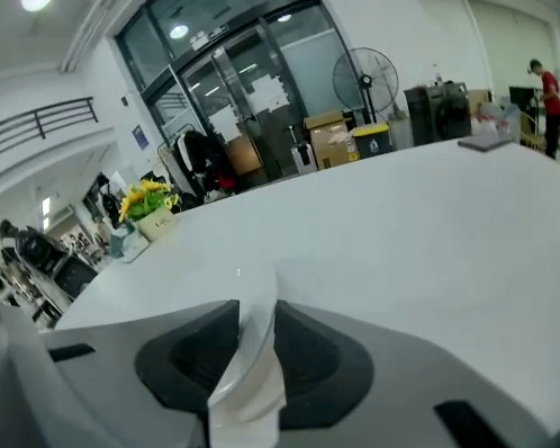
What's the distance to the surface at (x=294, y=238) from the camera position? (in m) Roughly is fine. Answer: 0.24 m
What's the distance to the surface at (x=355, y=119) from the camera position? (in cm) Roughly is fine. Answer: 235 cm
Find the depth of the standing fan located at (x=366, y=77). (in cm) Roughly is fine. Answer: 148 cm
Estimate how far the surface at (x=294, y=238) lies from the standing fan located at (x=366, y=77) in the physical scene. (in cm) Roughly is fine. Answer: 232 cm
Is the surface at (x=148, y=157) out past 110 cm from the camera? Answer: Yep
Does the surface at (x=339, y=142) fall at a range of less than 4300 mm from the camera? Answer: Yep
